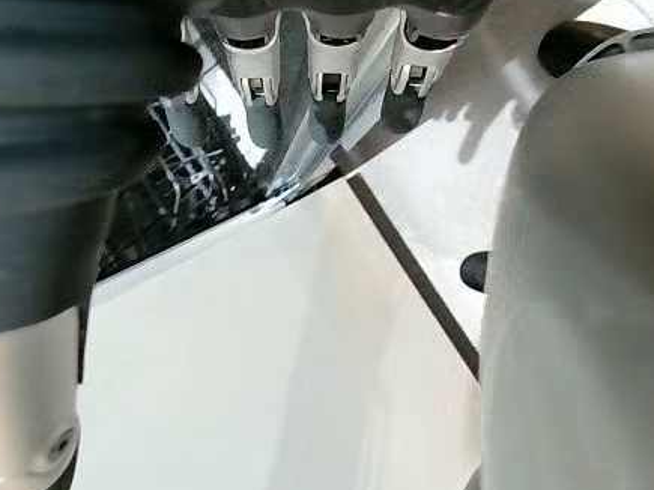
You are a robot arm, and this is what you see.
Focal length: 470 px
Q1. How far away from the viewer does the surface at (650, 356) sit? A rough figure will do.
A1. Approx. 11 centimetres.

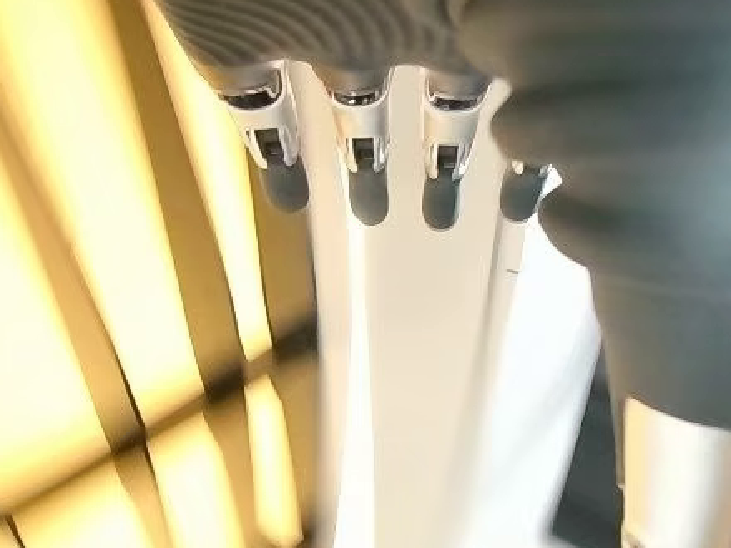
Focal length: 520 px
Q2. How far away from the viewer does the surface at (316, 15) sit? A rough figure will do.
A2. Approx. 7 centimetres.

